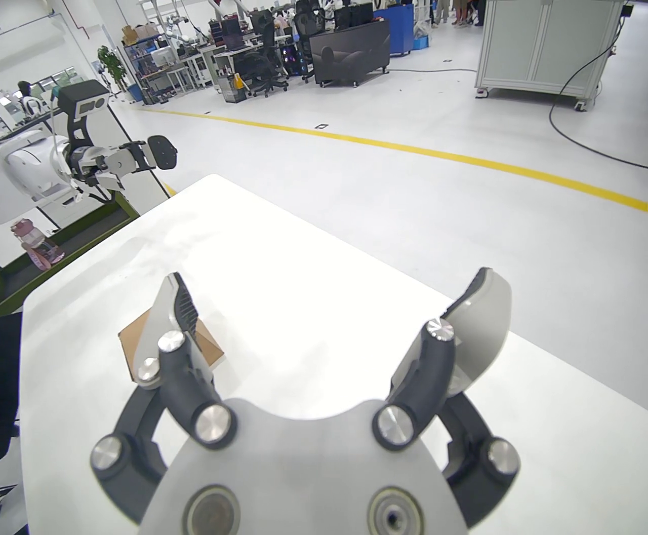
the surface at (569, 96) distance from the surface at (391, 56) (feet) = 8.5
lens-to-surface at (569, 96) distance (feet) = 6.2
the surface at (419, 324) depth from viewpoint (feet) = 1.0
